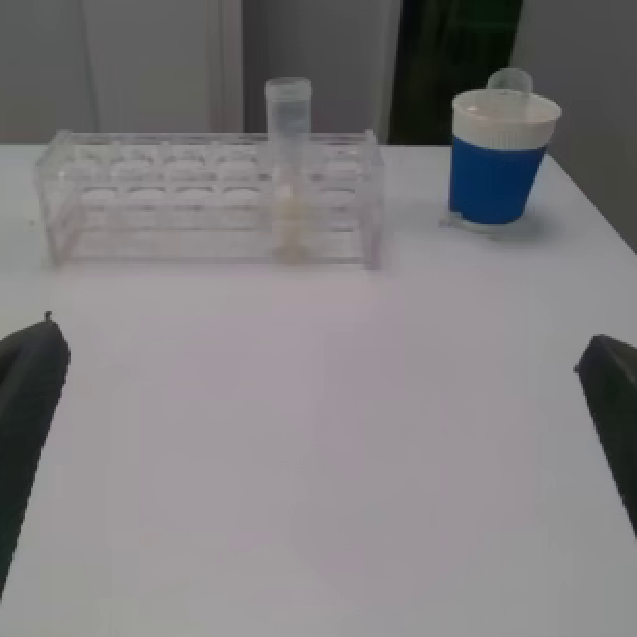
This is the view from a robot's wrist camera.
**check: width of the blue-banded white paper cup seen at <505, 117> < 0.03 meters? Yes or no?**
No.

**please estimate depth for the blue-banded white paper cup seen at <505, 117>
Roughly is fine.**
0.50 meters.

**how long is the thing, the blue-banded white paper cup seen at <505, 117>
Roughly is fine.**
0.12 meters.

